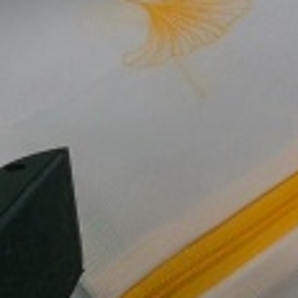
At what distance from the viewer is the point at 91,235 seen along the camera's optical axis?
14.4cm

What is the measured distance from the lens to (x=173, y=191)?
147mm

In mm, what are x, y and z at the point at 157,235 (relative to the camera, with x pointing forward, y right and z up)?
(140, 3, -22)

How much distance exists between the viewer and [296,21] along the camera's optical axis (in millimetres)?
176

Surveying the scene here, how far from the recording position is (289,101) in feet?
0.522

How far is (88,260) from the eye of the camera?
0.457 ft

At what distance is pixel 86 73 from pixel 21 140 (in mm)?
29

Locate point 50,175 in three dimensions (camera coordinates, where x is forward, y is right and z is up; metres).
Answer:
(0.095, -0.016, -0.005)

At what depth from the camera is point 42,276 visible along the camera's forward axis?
9.0 cm

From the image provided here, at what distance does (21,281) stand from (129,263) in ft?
0.181

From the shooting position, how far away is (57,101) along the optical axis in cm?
17.1

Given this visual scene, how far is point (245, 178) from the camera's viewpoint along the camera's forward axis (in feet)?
0.481

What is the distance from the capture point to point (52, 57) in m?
0.182

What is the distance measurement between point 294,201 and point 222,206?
0.061 feet

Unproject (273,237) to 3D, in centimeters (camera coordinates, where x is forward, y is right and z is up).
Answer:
(13.5, 3.1, -2.2)

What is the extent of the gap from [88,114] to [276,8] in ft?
0.228
